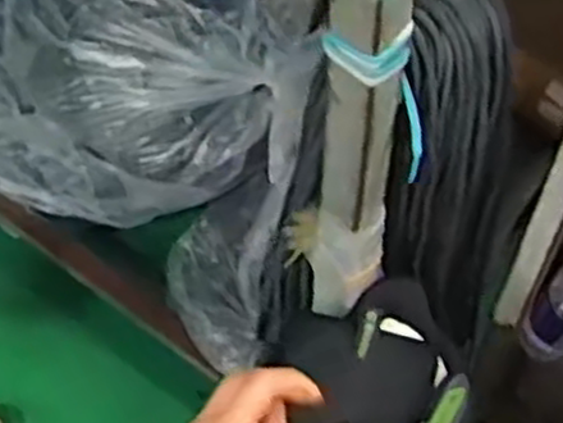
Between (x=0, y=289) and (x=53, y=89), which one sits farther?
(x=0, y=289)

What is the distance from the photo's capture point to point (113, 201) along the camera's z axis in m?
1.180

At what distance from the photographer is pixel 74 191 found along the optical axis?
117.1cm

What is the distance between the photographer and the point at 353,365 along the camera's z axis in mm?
651

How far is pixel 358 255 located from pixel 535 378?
20.62 inches

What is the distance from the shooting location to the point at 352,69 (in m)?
0.476

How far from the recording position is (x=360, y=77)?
47.8 cm

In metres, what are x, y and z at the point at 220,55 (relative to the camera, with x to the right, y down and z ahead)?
(-0.070, -0.180, 1.129)

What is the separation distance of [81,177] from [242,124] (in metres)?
0.198

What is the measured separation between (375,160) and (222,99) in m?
0.617

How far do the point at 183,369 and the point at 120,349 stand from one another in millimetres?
90

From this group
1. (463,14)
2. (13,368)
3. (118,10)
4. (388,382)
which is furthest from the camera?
(13,368)

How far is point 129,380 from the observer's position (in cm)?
119.5

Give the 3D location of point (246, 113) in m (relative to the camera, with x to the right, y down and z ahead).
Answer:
(-0.042, -0.117, 1.168)

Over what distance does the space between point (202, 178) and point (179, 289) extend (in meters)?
0.137

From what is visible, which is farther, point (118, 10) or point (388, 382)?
point (118, 10)

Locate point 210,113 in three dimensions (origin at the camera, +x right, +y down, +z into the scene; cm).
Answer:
(-8.3, -11.5, 115.0)

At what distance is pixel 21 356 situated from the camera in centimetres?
124.5

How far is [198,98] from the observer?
1.139 m

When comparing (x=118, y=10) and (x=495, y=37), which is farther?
(x=118, y=10)

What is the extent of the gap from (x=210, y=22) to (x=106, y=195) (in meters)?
0.241

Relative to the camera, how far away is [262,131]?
118.3 cm

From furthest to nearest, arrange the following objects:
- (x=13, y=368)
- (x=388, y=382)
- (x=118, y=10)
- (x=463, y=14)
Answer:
(x=13, y=368), (x=118, y=10), (x=388, y=382), (x=463, y=14)
